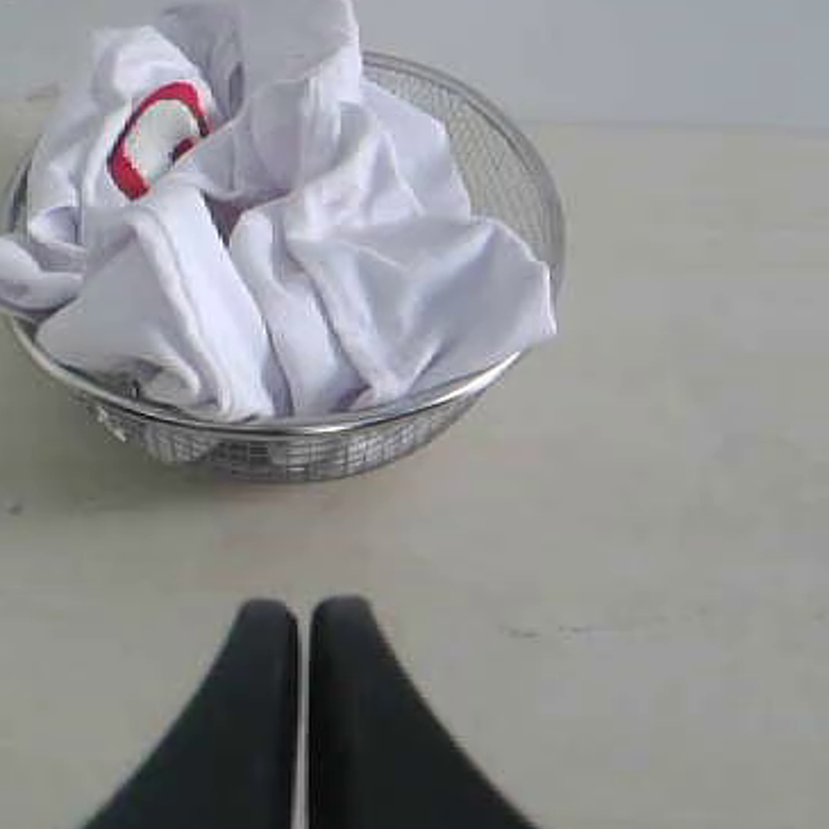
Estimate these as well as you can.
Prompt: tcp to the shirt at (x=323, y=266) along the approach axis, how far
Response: Estimated 0.236 meters.

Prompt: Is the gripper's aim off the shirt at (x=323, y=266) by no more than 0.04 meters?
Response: yes

